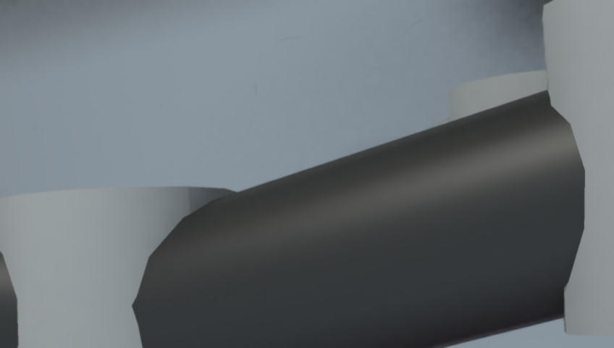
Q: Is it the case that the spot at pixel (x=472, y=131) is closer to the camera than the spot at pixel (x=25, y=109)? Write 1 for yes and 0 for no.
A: 1
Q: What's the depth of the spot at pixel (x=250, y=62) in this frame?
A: Around 78.9 centimeters.
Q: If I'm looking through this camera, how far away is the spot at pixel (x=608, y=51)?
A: Around 39.5 centimeters.
